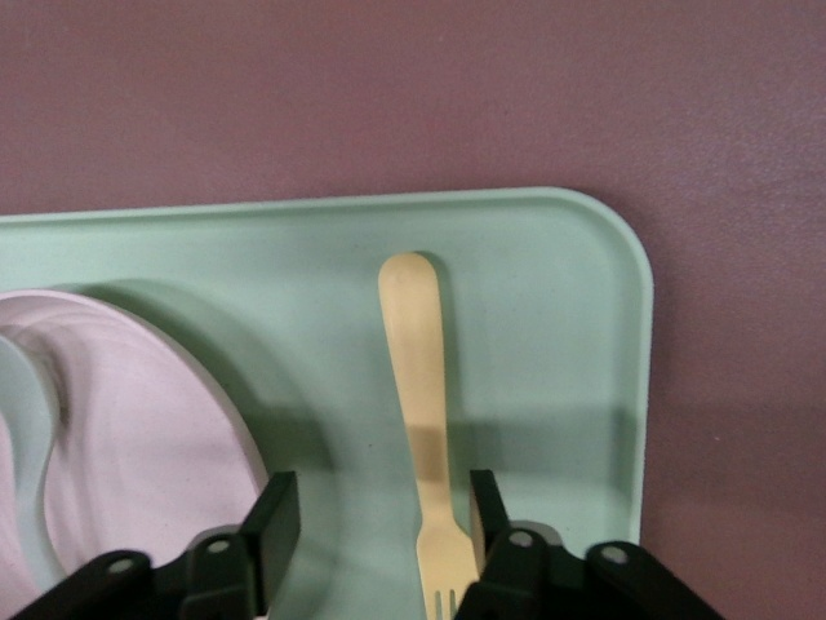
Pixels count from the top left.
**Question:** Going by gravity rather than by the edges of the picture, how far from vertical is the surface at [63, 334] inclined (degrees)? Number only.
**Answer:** 77

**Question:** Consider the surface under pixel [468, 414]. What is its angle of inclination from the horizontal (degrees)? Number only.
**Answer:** 0

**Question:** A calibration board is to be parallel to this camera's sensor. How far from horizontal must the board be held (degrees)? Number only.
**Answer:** 19

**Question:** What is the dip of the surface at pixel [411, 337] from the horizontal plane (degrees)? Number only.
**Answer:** 3

